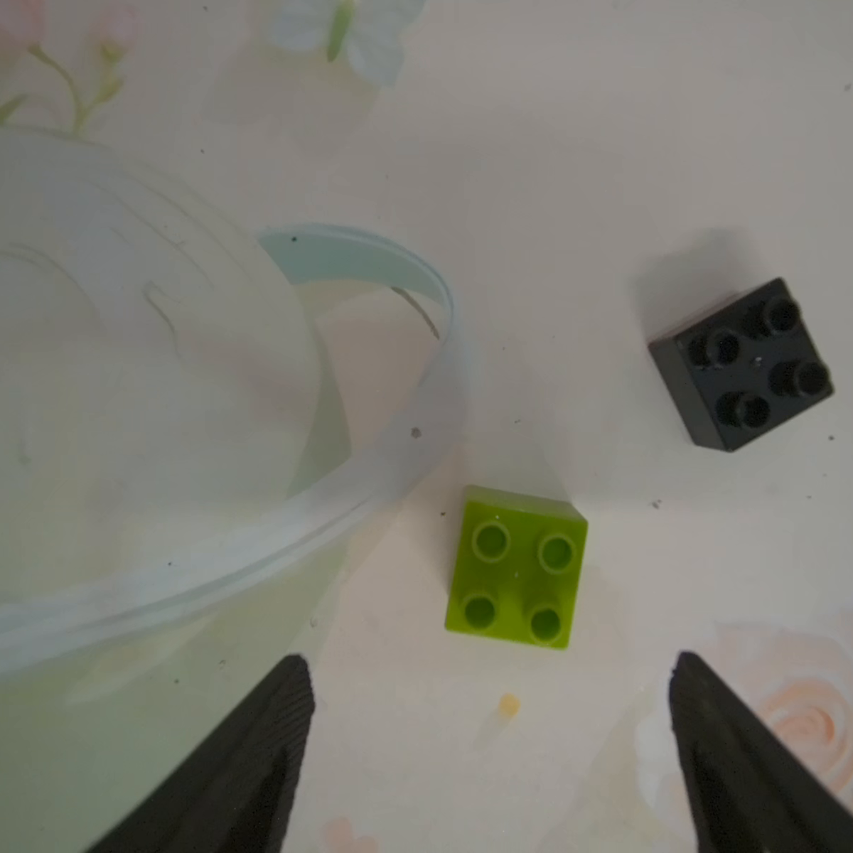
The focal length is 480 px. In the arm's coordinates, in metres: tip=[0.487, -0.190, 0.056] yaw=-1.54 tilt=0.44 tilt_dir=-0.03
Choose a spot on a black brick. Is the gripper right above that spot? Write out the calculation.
Black brick: pixel (742, 363)
Going straight down, the gripper lands at: (492, 619)
Gap right in the image ≈ 0.066 m
Gap up in the image ≈ 0.062 m
Image right, in the arm's axes = (cos(yaw), sin(yaw)) = (cos(-1.54), sin(-1.54)) = (0.031, -1.000)
Image up, in the arm's axes = (-sin(yaw), cos(yaw)) = (1.000, 0.031)
Move = gap right × image right + gap up × image up = 0.066 × (0.031, -1.000) + 0.062 × (1.000, 0.031) = (0.064, -0.064) m
Goal = tip + move = (0.487, -0.190) + (0.064, -0.064) = (0.551, -0.254) m
Length of the move = √(0.064² + (-0.064)²) = 0.091 m
Lined up (within 0.02 m)? 0.091 ≥ 0.02, so no
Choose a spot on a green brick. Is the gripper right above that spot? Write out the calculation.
Green brick: pixel (517, 568)
Going straight down, the gripper lands at: (492, 619)
Gap right in the image ≈ 0.006 m
Gap up in the image ≈ 0.012 m
Image right, in the arm's axes = (cos(yaw), sin(yaw)) = (cos(-1.54), sin(-1.54)) = (0.031, -1.000)
Image up, in the arm's axes = (-sin(yaw), cos(yaw)) = (1.000, 0.031)
Move = gap right × image right + gap up × image up = 0.006 × (0.031, -1.000) + 0.012 × (1.000, 0.031) = (0.012, -0.006) m
Goal = tip + move = (0.487, -0.190) + (0.012, -0.006) = (0.499, -0.196) m
Length of the move = √(0.012² + (-0.006)²) = 0.013 m
Lined up (within 0.02 m)? 0.013 < 0.02, so yes
